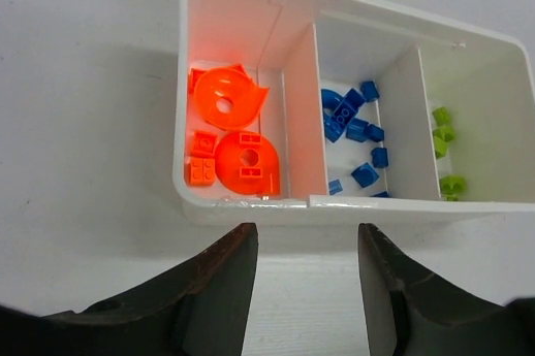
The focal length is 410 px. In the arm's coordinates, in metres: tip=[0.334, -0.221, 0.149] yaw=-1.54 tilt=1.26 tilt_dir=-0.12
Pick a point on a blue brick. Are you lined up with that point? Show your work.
Blue brick: pixel (364, 173)
Where the gripper would land if lowered straight down: (232, 275)
Error right in the image ≈ 0.095 m
Error up in the image ≈ 0.080 m
Image right, in the arm's axes = (cos(yaw), sin(yaw)) = (cos(-1.54), sin(-1.54)) = (0.031, -1.000)
Image up, in the arm's axes = (-sin(yaw), cos(yaw)) = (1.000, 0.031)
Move = error right × image right + error up × image up = 0.095 × (0.031, -1.000) + 0.080 × (1.000, 0.031) = (0.083, -0.093) m
Target = tip + move = (0.334, -0.221) + (0.083, -0.093) = (0.417, -0.314) m
Length of the move = √(0.083² + (-0.093)²) = 0.125 m
Lined up (within 0.02 m)? 0.125 ≥ 0.02, so no
